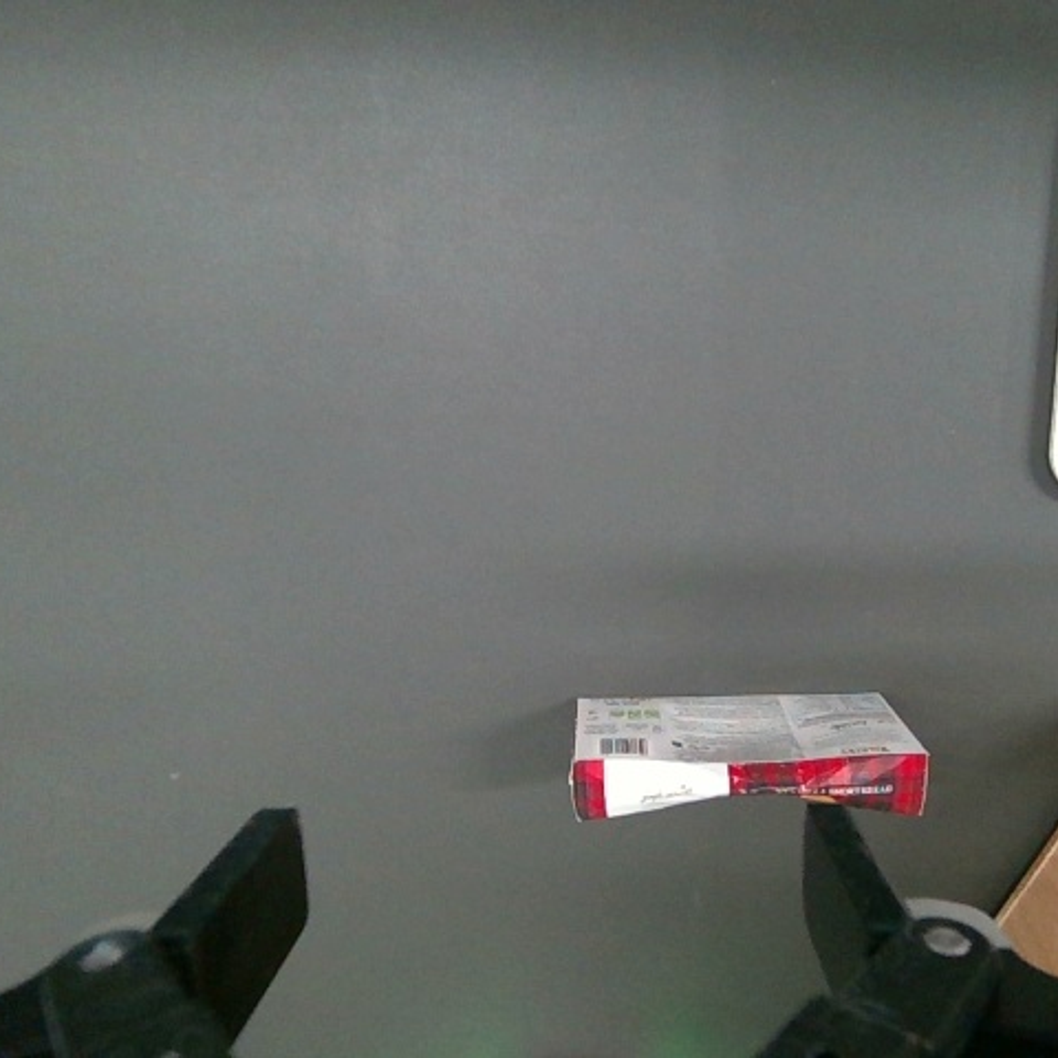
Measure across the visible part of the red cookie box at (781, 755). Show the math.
True size ≈ 21.1 cm
Edges: (571, 760), (926, 753)
Apparent size = √((926 − 571)² + (760 − 753)²) = 355 px
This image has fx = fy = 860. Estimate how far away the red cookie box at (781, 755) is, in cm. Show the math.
Depth = focal length × true size ÷ apparent size = 860 × 21.1 ÷ 355 = 51.1 cm
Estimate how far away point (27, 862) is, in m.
0.632
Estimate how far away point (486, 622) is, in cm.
59.0
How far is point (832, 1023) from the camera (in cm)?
8.3
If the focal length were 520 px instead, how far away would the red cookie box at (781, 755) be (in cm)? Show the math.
Depth = focal length × true size ÷ apparent size = 520 × 21.1 ÷ 355 = 30.9 cm
